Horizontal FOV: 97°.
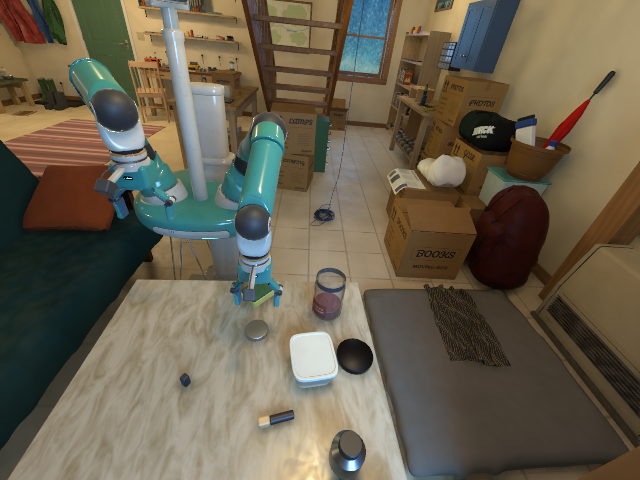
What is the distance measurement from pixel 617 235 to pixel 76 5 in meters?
7.469

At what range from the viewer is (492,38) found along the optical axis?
2800mm

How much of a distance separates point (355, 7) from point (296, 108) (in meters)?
4.242

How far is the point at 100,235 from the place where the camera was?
1428 mm

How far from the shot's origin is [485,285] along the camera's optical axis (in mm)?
2062

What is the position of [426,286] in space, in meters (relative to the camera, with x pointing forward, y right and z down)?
(1.888, 0.708, 0.309)

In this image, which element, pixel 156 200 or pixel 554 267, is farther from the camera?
pixel 554 267

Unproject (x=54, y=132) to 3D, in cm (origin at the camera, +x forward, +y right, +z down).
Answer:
(395.5, -369.8, -149.7)

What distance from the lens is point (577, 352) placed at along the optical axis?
160.8cm

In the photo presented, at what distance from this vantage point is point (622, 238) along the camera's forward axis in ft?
5.297

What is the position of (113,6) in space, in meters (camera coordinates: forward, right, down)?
(4.667, -3.393, -3.837)

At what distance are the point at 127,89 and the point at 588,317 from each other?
23.495 ft

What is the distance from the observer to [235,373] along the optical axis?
2.185 feet

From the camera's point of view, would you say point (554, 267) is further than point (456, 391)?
Yes

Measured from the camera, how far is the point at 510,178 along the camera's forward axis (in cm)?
210.6

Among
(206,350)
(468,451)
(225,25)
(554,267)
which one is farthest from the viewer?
(225,25)

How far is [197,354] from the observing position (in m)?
0.696

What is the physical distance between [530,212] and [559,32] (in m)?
1.576

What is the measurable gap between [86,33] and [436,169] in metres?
6.297

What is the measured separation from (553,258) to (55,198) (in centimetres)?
320.8

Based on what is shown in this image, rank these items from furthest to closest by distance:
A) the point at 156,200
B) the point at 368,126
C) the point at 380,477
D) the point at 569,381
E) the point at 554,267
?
the point at 368,126, the point at 554,267, the point at 569,381, the point at 156,200, the point at 380,477

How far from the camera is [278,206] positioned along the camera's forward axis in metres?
2.824

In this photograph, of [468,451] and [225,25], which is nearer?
[468,451]
